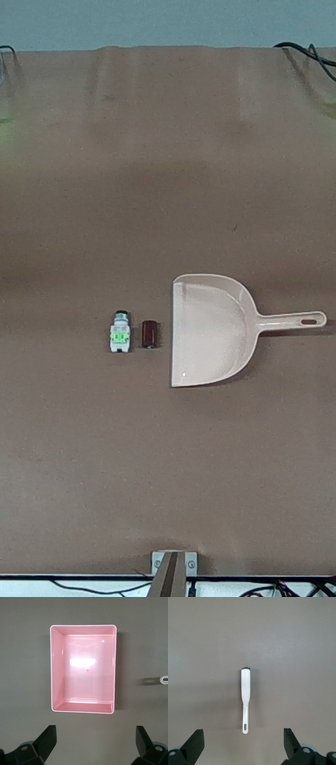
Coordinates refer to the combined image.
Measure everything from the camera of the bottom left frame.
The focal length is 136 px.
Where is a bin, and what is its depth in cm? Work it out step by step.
Pixel: (56, 667)
Edge pixels: (83, 625), (83, 712)
Apparent size = 712 - 625 = 87 px
Actual size ≈ 32.8 cm
Distance from the camera = focal length · actual size / apparent size = 136 · 32.8 / 87 = 51.3 cm
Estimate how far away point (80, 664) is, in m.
0.598
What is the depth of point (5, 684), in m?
0.628
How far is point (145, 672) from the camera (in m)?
0.584
